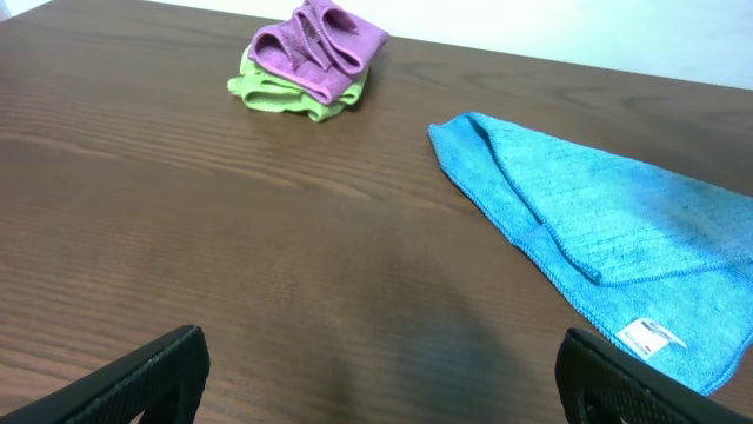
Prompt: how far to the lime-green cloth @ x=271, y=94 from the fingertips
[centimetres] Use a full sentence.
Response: Distance from the claw tips to the lime-green cloth @ x=271, y=94 is estimated at 34 cm.

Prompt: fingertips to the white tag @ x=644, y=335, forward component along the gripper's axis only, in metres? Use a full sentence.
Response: Looking down the gripper's axis, the fingertips are behind the white tag @ x=644, y=335 by 0.12 m.

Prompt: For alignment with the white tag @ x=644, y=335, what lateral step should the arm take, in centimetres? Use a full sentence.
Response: To line the gripper up with the white tag @ x=644, y=335, it needs to move 18 cm to the right.

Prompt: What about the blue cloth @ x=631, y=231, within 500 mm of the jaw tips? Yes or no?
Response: Yes

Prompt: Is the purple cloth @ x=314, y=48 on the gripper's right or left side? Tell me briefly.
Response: Measured against the claw, the purple cloth @ x=314, y=48 lies left.

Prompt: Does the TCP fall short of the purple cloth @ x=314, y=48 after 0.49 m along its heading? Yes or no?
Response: No

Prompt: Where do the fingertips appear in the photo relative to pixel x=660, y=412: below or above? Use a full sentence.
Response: The fingertips appear above pixel x=660, y=412 in the photo.

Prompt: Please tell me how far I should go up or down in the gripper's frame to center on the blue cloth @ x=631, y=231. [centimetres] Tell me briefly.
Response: Move 8 cm down.

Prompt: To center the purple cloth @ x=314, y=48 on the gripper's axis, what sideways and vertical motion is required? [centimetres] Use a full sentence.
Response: The gripper should go 6 cm to the left and 5 cm up.

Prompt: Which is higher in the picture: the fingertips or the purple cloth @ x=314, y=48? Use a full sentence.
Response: The purple cloth @ x=314, y=48 is higher in the picture.

